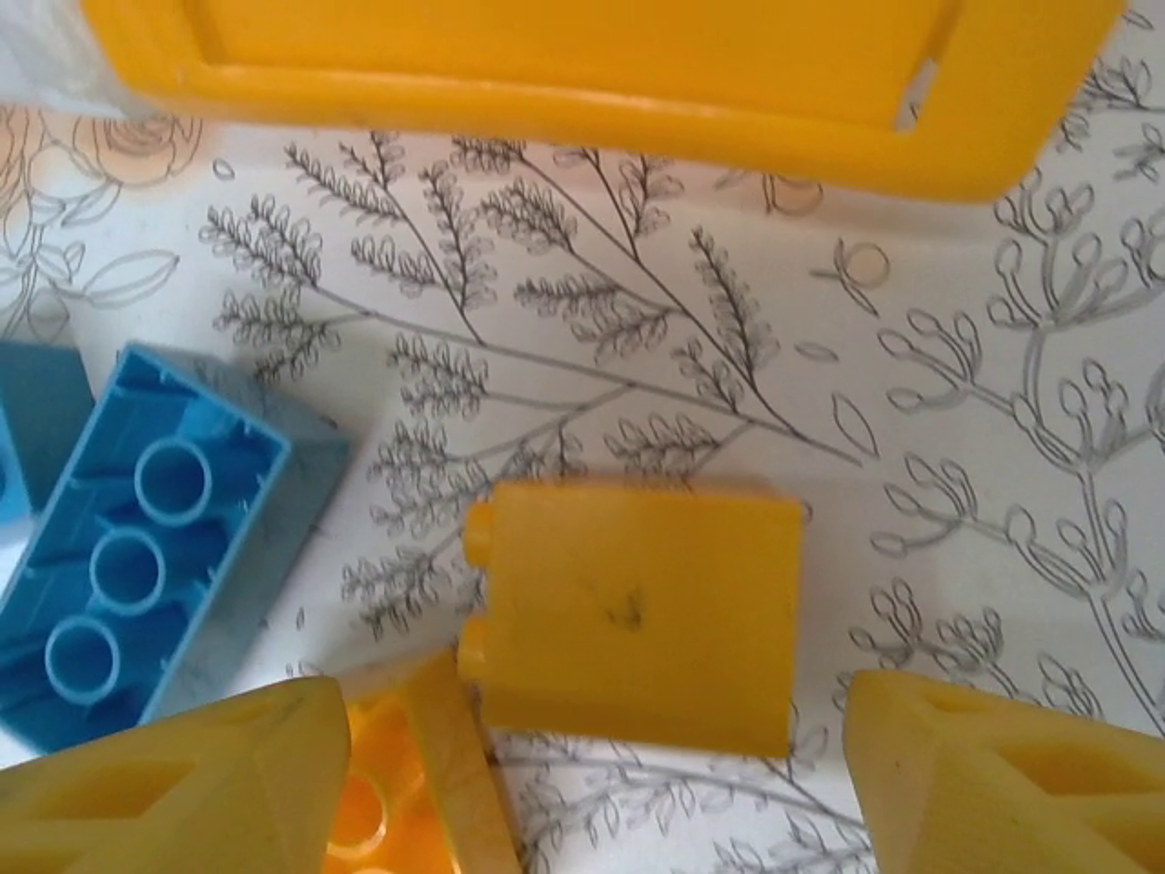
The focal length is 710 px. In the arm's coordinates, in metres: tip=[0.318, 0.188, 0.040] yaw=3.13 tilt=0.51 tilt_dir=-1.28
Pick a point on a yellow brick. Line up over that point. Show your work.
Yellow brick: pixel (628, 610)
Where the gripper would land: (596, 707)
Offset right in the picture ~ 0.005 m
Offset up in the picture ~ 0.014 m
Picture right, in the arm's axes = (cos(yaw), sin(yaw)) = (cos(3.13), sin(3.13)) = (-1.000, 0.012)
Picture up, in the arm's axes = (-sin(yaw), cos(yaw)) = (-0.012, -1.000)
Move = offset right * picture right + offset up * picture up = 0.005 * (-1.000, 0.012) + 0.014 * (-0.012, -1.000) = (-0.005, -0.014) m
Target = tip + move = (0.318, 0.188) + (-0.005, -0.014) = (0.313, 0.174) m
Length of the move = sqrt((-0.005)**2 + (-0.014)**2) = 0.015 m
Lined up before the move (within 0.02 m)? 0.015 < 0.02, so yes
